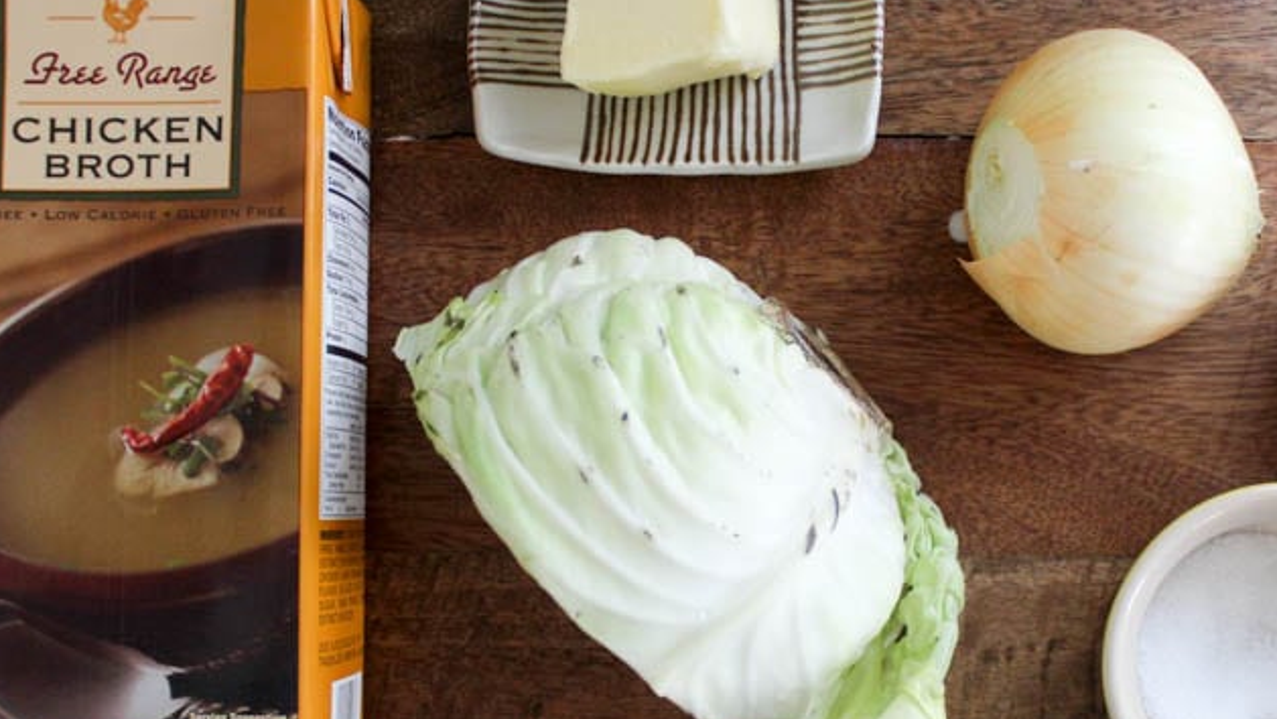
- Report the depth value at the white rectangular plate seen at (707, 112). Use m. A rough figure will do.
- Approx. 0.40 m.
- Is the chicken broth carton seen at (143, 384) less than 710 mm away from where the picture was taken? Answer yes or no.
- Yes.
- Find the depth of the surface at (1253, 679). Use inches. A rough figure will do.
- Approx. 15 in.
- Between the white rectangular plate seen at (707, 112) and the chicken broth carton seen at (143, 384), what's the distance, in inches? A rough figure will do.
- Approx. 6 in.
